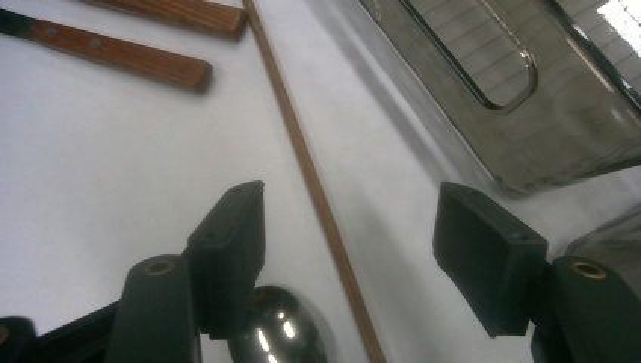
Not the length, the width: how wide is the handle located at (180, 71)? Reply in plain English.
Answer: Just about 1.4 centimetres.
